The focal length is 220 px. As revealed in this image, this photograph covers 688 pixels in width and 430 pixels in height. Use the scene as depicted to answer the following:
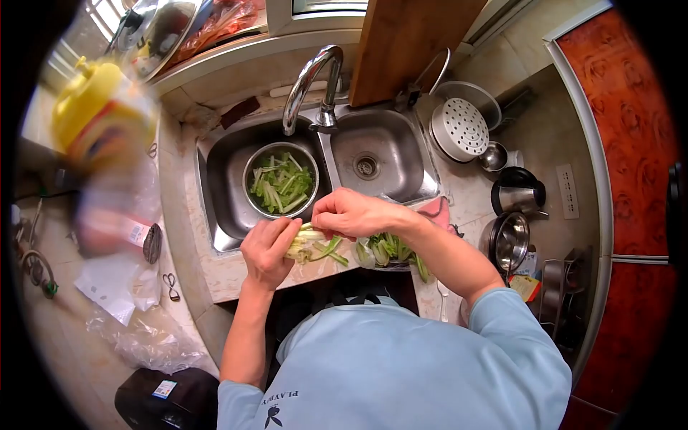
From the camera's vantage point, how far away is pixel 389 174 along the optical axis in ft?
2.68

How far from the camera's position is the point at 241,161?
0.75 metres

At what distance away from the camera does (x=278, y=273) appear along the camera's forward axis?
1.009ft

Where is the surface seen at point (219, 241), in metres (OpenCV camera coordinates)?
(-0.363, 0.076, 0.541)

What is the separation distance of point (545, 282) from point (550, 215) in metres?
0.24

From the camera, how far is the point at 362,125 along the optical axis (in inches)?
30.43

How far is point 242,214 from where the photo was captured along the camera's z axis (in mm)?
740

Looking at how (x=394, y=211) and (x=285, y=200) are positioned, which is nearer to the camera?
(x=394, y=211)

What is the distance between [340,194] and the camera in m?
0.30

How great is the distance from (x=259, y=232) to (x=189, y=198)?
44.3 centimetres

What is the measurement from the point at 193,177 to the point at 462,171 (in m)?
0.87

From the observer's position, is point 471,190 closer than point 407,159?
Yes

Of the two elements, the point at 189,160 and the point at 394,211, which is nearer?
the point at 394,211

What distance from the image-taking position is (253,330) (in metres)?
0.31

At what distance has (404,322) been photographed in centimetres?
31.2

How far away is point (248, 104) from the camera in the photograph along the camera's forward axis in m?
0.56

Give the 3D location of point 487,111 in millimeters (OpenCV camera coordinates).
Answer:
(445, -331, 548)

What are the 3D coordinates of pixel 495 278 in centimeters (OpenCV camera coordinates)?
(25.9, 11.2, 31.5)

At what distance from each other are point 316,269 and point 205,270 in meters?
0.34

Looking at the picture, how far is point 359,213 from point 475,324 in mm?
249

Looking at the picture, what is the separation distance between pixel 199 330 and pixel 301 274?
32.9 cm
